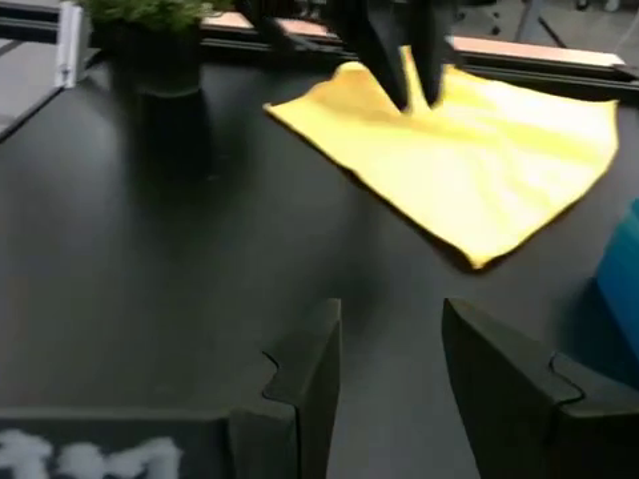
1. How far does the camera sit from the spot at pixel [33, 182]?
37.3 cm
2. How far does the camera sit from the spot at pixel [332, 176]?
39.8 cm
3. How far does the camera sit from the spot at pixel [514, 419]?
6.6 cm
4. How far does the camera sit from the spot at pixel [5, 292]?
29.2 cm
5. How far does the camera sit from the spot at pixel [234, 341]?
27.2 cm
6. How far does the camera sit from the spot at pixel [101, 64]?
54.2 cm
